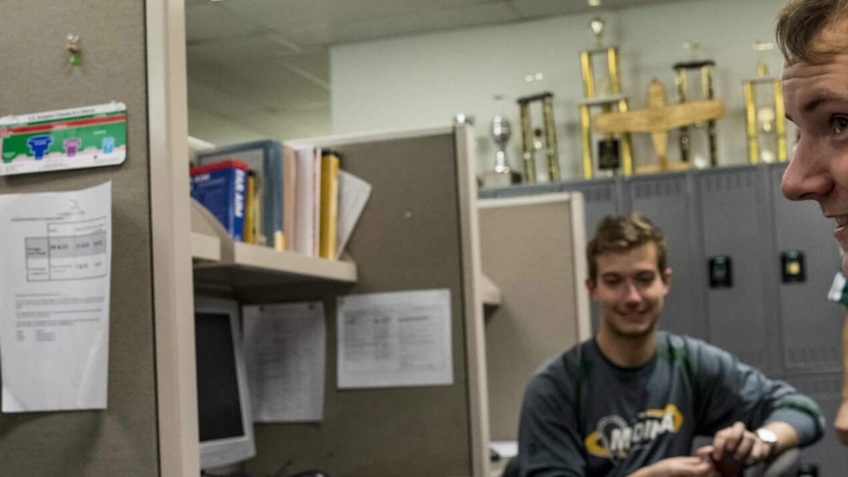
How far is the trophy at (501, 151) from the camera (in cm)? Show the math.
Endpoints: (497, 114), (508, 185)
True span: about 37.4 cm
Apparent span = sqrt((508 - 497)^2 + (185 - 114)^2) = 72 px
Focal length: about 1170 px
Distance from the camera = focal length * true span / apparent span = 1170 * 37.4 / 72 = 607.8 cm
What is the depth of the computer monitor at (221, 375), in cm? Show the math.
Endpoints: (221, 300), (227, 468)
True span: about 33.0 cm
Apparent span = sqrt((227 - 221)^2 + (468 - 300)^2) = 168 px
Distance from the camera = focal length * true span / apparent span = 1170 * 33.0 / 168 = 229.8 cm
